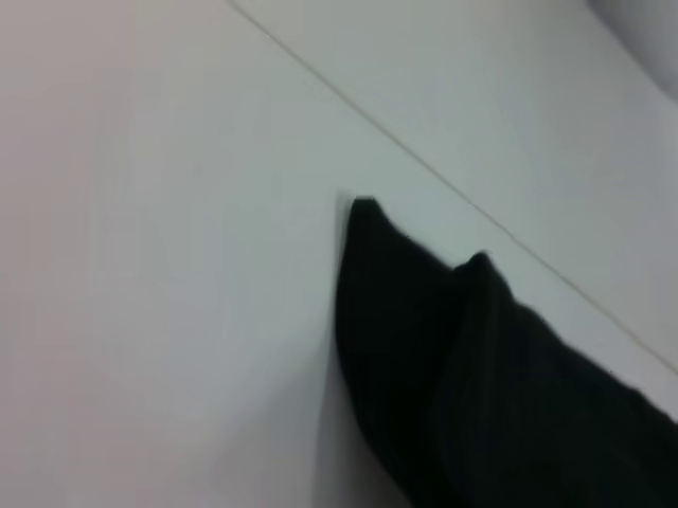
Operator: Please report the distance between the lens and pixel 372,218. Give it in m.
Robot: Pixel 372,218 sits about 0.314m away.
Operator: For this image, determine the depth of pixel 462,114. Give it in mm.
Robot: Estimated at 448mm.
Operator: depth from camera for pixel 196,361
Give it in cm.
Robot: About 21.6cm from the camera.
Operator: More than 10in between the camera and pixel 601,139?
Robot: Yes
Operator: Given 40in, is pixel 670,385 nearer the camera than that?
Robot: Yes
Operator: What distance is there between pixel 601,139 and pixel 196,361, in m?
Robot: Best guess: 0.544m.
